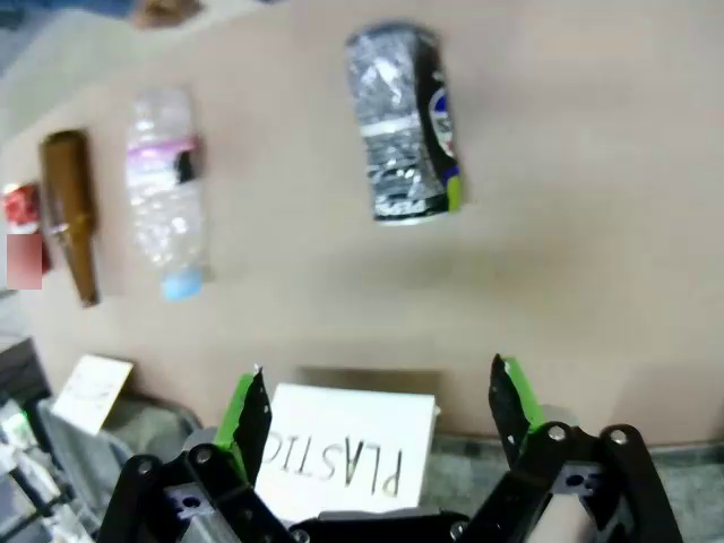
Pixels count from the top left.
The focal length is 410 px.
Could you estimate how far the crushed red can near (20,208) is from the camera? Roughly 40.1 centimetres.
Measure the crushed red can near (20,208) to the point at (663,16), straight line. Close to 67.4 centimetres.
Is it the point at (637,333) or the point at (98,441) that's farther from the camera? It would be the point at (98,441).
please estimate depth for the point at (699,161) Roughly 18.1 centimetres.
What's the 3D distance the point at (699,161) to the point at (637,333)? The distance is about 11.8 centimetres.
